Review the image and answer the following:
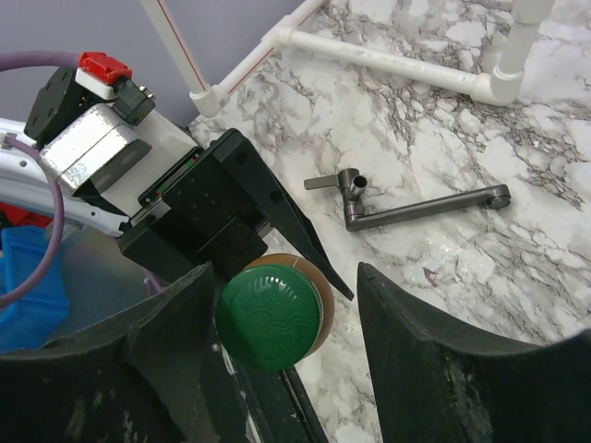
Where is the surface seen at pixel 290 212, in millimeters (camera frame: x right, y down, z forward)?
(-5, -7, 226)

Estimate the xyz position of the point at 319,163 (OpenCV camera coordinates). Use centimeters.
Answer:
(3.3, -9.3, 55.9)

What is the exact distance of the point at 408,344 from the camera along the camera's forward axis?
0.075 metres

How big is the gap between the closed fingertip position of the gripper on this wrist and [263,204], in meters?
0.080

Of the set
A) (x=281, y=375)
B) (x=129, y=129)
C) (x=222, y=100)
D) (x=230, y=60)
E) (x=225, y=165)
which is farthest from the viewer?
(x=230, y=60)

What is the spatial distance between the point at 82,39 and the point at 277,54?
325mm

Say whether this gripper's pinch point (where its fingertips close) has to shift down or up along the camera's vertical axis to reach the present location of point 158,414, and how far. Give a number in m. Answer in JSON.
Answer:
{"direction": "down", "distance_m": 0.025}

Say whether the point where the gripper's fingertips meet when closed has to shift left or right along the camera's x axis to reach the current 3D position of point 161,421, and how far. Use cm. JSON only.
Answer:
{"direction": "left", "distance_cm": 2.7}

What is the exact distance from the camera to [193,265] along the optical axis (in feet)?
0.726

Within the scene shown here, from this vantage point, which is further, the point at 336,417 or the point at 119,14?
the point at 119,14

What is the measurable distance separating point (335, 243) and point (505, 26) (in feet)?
1.232

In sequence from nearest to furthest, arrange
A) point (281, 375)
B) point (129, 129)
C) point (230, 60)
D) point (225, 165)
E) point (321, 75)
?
point (129, 129) → point (225, 165) → point (281, 375) → point (321, 75) → point (230, 60)

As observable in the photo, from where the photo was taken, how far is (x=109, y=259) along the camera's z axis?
718 mm

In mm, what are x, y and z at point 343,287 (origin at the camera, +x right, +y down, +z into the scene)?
(29, 41, 234)

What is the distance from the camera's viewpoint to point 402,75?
50.9cm

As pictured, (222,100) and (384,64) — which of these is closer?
(384,64)

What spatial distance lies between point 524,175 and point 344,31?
389mm

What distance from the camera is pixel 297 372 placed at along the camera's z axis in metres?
0.471

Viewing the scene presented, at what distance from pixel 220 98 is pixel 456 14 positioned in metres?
0.373

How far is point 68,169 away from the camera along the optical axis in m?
0.162

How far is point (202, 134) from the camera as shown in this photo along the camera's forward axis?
0.714 m

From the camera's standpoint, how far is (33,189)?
1.333 ft

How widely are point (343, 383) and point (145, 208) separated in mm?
335

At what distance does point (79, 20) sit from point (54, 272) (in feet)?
1.668

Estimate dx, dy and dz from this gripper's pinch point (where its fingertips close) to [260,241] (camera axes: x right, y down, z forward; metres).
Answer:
(-0.022, -0.007, 0.121)

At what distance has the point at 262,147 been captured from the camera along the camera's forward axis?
0.626 meters

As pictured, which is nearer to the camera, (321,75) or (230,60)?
(321,75)
